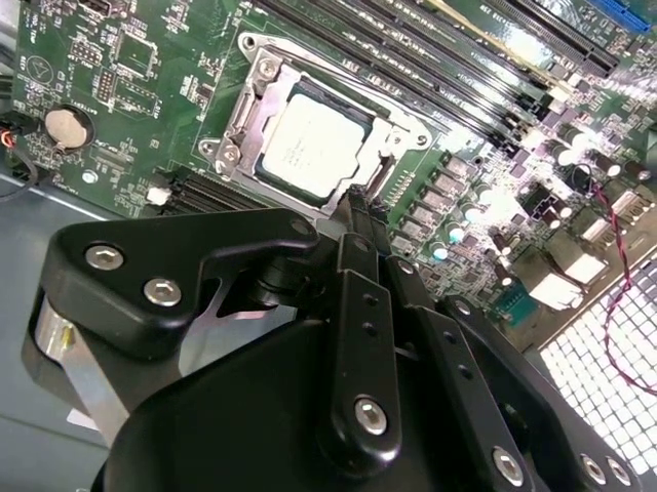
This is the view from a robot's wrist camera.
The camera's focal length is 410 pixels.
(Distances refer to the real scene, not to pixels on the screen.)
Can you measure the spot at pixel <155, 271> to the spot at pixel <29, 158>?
7.1 inches
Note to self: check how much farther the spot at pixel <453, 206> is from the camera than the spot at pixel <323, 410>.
6.3 inches
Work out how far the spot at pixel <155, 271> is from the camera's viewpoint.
2.9 inches
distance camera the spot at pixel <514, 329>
9.8 inches
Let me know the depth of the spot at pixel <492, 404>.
3.0 inches
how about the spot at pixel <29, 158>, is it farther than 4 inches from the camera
yes
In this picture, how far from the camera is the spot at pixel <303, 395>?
2.7 inches
